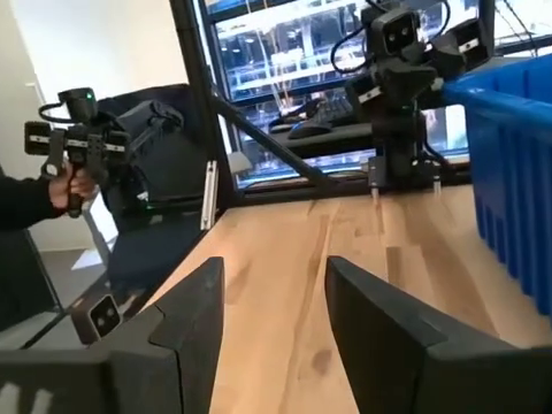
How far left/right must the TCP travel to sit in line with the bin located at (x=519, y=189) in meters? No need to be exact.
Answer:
0.22 m to the right.
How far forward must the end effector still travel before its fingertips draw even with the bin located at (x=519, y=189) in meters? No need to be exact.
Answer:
0.20 m.
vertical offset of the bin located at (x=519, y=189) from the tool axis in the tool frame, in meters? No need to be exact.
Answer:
0.04 m down.
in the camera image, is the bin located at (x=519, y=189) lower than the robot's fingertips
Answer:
No.
